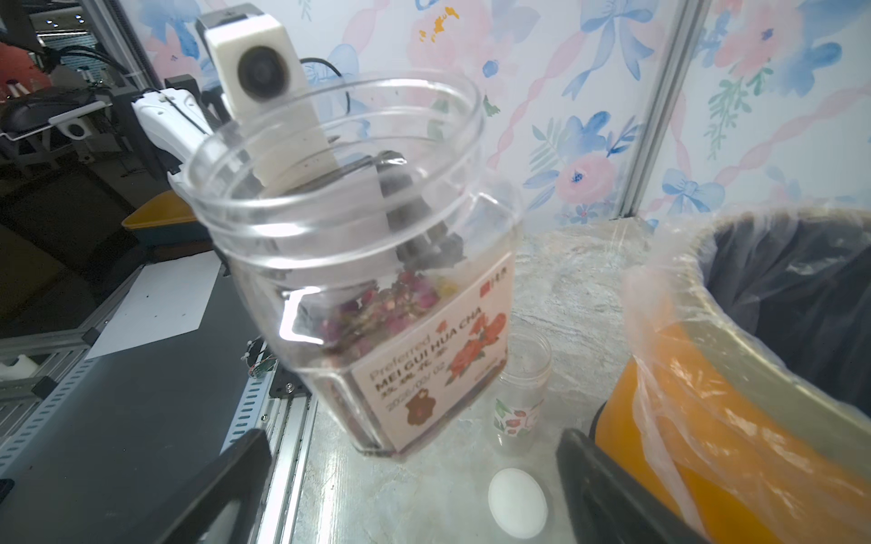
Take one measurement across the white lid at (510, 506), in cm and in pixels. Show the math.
Real size ≈ 6.6 cm
Edge pixels: (493, 515), (542, 491)
Size in the image = √((542 − 493)² + (515 − 491)²) = 55 px
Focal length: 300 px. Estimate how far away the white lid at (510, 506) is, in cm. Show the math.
Depth = focal length × real size ÷ size in the image = 300 × 6.6 ÷ 55 = 36.0 cm
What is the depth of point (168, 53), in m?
0.56
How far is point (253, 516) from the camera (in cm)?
8.7
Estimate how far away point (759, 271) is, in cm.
25.7
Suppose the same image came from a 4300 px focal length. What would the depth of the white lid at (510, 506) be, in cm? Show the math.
Depth = focal length × real size ÷ size in the image = 4300 × 6.6 ÷ 55 = 516.0 cm
